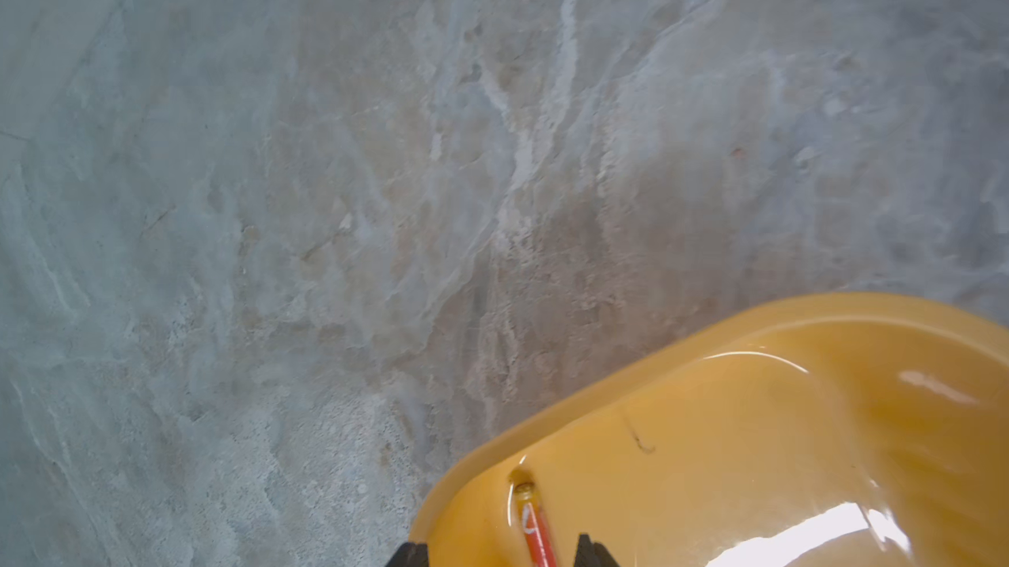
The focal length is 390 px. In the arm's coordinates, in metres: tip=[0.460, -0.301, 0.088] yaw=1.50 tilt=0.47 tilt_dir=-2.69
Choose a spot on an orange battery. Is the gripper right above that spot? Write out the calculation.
Orange battery: at (528, 501)
Spot straight below the gripper: (545, 454)
Offset right in the image ≈ -0.007 m
Offset up in the image ≈ -0.019 m
Image right, in the arm's axes = (cos(yaw), sin(yaw)) = (cos(1.50), sin(1.50)) = (0.071, 0.997)
Image up, in the arm's axes = (-sin(yaw), cos(yaw)) = (-0.997, 0.071)
Move = offset right * image right + offset up * image up = -0.007 * (0.071, 0.997) + (-0.019) * (-0.997, 0.071) = (0.018, -0.008) m
Goal = tip + move = (0.460, -0.301) + (0.018, -0.008) = (0.478, -0.309) m
Length of the move = sqrt(0.018^2 + (-0.008)^2) = 0.01970 m
Lined up (within 0.02 m)? 0.01970 < 0.02, so yes
